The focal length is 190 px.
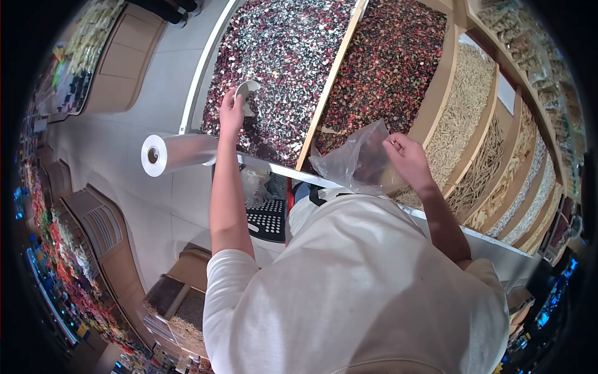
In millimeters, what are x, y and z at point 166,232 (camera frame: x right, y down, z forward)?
(-1480, 392, 1597)

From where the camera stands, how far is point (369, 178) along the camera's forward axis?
51.6 cm

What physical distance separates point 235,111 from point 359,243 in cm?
41.9

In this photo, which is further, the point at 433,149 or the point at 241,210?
the point at 433,149

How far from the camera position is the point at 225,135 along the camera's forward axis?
1.380 ft

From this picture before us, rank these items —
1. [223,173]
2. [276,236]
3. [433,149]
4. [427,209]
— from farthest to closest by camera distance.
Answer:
[276,236]
[433,149]
[223,173]
[427,209]

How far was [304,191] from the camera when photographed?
0.628m

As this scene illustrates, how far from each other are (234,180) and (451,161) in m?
0.643

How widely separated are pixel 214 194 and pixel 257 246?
4.283 feet

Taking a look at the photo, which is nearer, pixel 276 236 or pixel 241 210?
pixel 241 210

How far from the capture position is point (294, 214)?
0.569 m

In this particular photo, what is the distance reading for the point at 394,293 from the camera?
0.655ft

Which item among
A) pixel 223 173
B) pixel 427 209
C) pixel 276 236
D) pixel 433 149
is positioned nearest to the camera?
pixel 427 209

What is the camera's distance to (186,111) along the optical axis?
0.502m

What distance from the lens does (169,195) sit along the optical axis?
1.453 metres

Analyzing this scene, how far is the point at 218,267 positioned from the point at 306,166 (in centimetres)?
45.7

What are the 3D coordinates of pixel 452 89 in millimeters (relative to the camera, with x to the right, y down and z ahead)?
(419, -301, 358)

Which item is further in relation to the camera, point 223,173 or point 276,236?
point 276,236

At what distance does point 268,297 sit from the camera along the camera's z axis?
216 mm

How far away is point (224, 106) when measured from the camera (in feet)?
1.416

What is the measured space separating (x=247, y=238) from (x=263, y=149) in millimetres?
321

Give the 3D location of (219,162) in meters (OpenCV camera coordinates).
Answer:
(-0.203, -0.078, 0.411)

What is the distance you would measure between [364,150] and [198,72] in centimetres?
62.0
